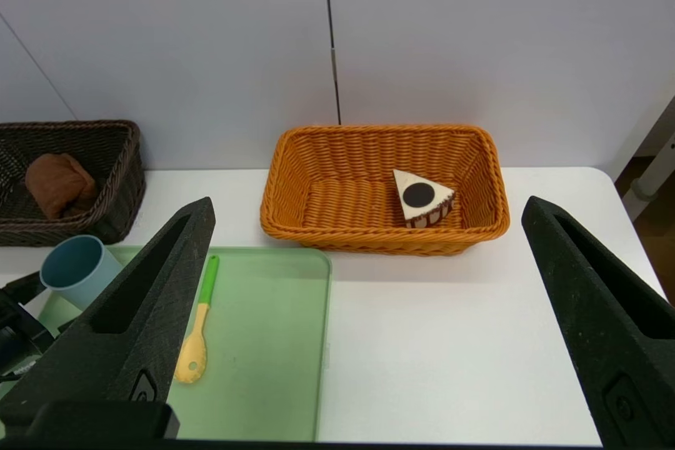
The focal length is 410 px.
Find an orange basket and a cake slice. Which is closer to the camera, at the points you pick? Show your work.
Orange basket: at (330, 199), depth ≈ 61.1 cm
Cake slice: at (424, 195), depth ≈ 52.4 cm
Comparison: 52.4 < 61.1
Closer: cake slice
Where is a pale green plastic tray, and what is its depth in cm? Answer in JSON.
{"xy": [252, 399], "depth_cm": 44.9}
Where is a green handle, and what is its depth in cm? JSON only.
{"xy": [207, 295], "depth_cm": 52.2}
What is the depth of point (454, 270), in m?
0.529
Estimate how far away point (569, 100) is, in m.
0.530
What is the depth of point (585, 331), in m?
0.087
